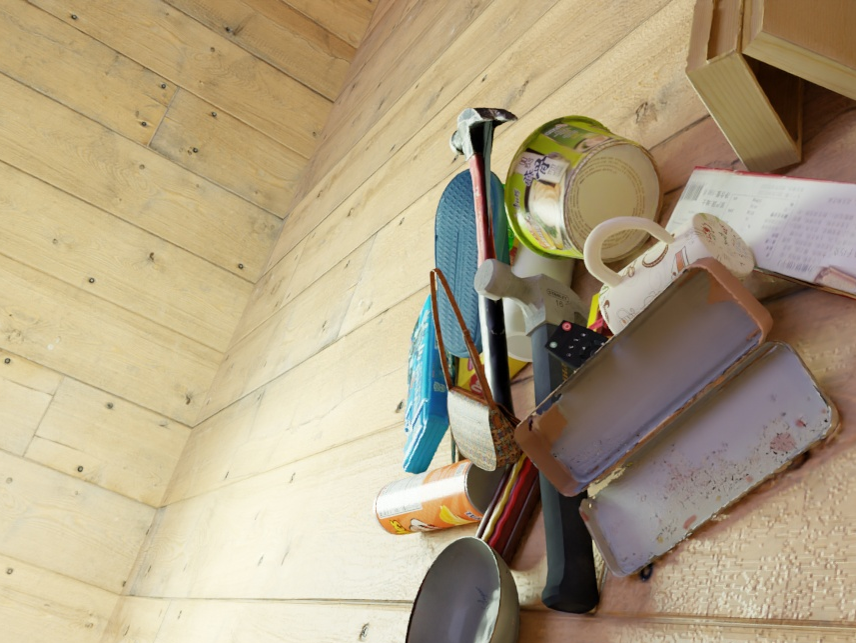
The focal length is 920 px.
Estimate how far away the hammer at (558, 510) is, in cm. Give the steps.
Opposite edges: (507, 264), (581, 613)
True size across the view ≈ 30.7 cm
Size in pixels = √((581 − 507)² + (613 − 264)²) = 357 px
Distance from the camera = focal length × true size ÷ size in pixels = 920 × 30.7 ÷ 357 = 79.1 cm
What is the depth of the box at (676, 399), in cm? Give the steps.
Opposite edges: (549, 483), (771, 317)
True size across the view ≈ 20.1 cm
Size in pixels = √((771 − 549)² + (483 − 317)²) = 277 px
Distance from the camera = focal length × true size ÷ size in pixels = 920 × 20.1 ÷ 277 = 66.8 cm
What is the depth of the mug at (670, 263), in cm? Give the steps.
Opposite edges: (599, 312), (750, 248)
True size across the view ≈ 12.4 cm
Size in pixels = √((750 − 599)² + (312 − 248)²) = 164 px
Distance from the camera = focal length × true size ÷ size in pixels = 920 × 12.4 ÷ 164 = 69.6 cm
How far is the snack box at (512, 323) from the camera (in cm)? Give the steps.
Opposite edges: (520, 246), (458, 385)
True size across the view ≈ 18.0 cm
Size in pixels = √((520 − 458)² + (385 − 246)²) = 152 px
Distance from the camera = focal length × true size ÷ size in pixels = 920 × 18.0 ÷ 152 = 108.9 cm
